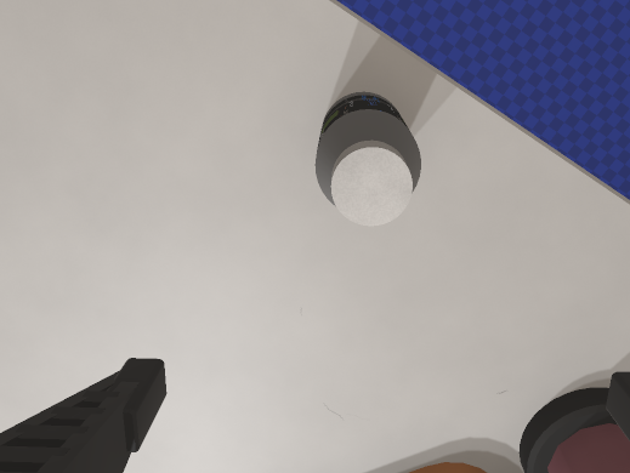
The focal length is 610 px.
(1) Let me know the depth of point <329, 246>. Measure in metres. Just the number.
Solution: 0.349
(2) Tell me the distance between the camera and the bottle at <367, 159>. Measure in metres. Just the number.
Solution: 0.219
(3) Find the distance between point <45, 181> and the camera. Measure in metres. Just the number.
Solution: 0.343
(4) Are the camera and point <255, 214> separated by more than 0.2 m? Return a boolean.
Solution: True
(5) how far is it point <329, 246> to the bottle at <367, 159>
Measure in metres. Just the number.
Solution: 0.135
